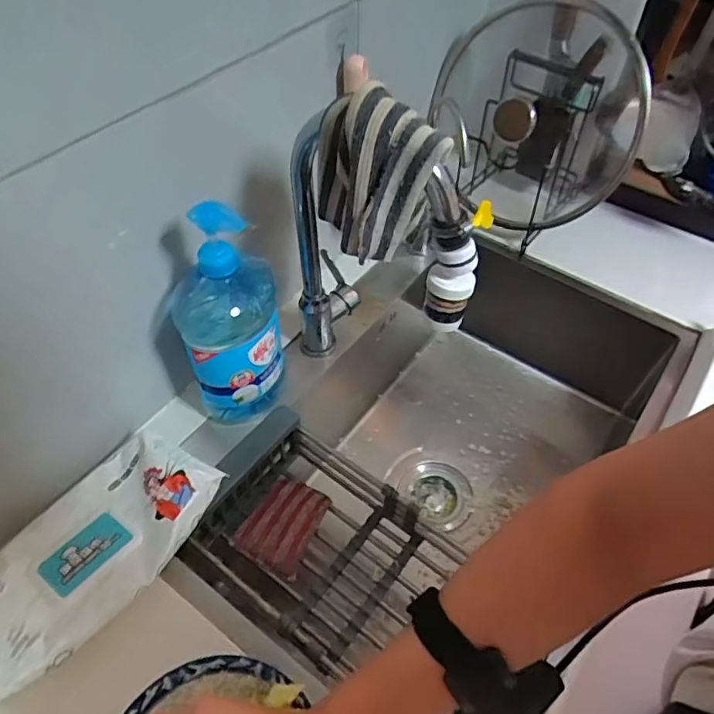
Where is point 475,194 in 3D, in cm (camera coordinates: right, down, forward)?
(20.7, -28.3, 99.1)

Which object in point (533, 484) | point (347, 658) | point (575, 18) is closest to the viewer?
point (347, 658)

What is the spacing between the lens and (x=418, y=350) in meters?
1.01

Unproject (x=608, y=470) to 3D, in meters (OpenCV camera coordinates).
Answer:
(0.143, 0.065, 0.324)

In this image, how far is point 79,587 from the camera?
0.54 m

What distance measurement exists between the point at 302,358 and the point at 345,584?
0.29 meters

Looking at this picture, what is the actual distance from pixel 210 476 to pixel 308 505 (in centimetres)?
14.4

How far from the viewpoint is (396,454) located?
0.90 metres

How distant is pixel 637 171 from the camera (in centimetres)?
84.6

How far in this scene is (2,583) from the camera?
52.5 centimetres

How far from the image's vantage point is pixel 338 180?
0.51 m

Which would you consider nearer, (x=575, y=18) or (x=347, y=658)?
(x=347, y=658)

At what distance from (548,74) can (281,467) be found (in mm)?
671

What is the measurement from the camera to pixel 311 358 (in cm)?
76.3

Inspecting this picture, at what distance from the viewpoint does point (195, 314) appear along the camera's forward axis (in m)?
0.58

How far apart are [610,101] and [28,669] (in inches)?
40.22

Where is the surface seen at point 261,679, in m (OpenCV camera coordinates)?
(-0.080, 0.271, 0.477)

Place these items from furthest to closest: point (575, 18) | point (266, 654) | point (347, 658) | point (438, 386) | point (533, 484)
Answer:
1. point (438, 386)
2. point (533, 484)
3. point (575, 18)
4. point (347, 658)
5. point (266, 654)

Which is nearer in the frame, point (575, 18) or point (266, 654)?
point (266, 654)

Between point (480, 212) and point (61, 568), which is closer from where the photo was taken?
point (480, 212)

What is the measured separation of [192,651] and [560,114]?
83.7 centimetres

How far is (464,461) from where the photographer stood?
35.21 inches

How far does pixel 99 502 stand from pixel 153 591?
112 millimetres
